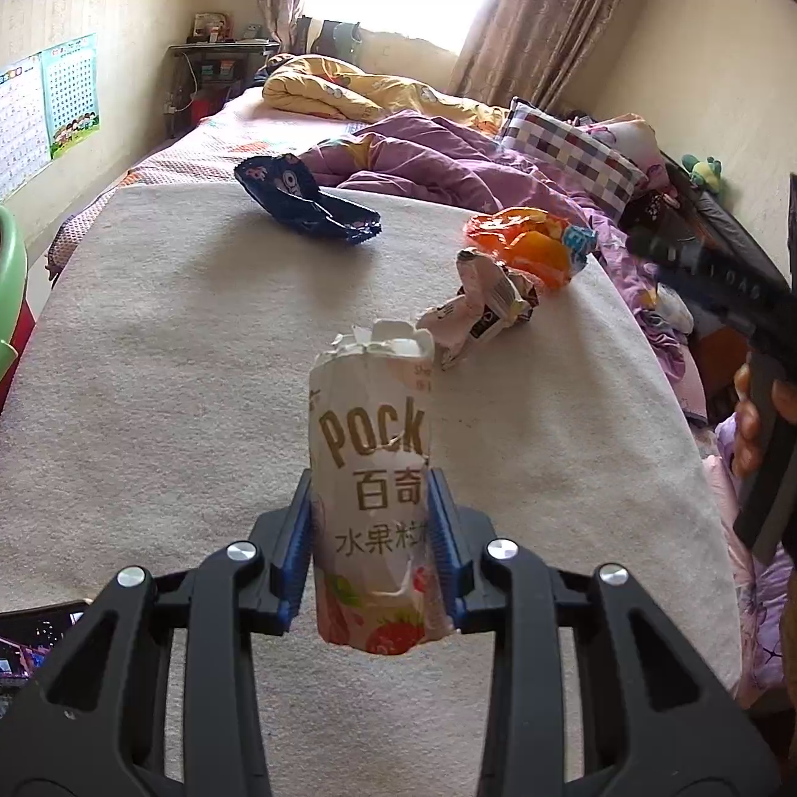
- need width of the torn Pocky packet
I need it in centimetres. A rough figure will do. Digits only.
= 3
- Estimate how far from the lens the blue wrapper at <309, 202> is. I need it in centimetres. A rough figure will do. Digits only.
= 25
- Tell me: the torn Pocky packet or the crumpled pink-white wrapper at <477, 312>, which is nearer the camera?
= torn Pocky packet
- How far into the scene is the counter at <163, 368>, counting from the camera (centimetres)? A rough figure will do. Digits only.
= 18
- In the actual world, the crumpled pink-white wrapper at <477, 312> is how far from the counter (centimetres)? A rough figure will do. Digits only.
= 18
